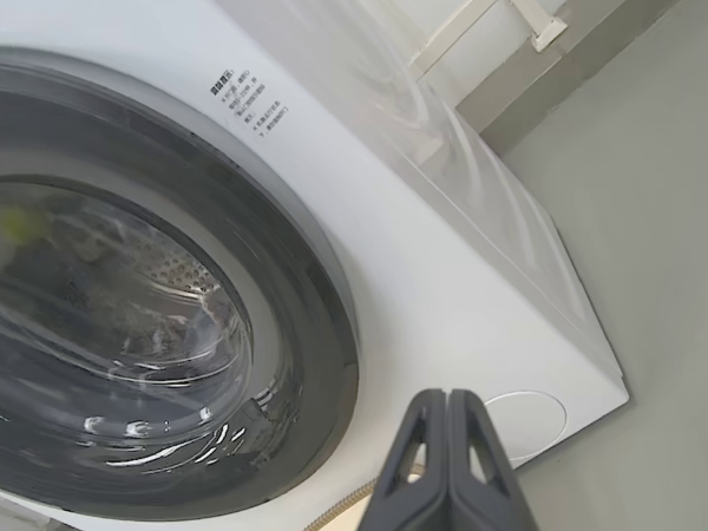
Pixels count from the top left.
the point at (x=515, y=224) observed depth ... 25 inches.
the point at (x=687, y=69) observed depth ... 34 inches.
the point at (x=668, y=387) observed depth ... 21 inches.
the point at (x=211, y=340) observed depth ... 21 inches.
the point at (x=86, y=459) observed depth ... 24 inches.
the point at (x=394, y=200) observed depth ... 18 inches.
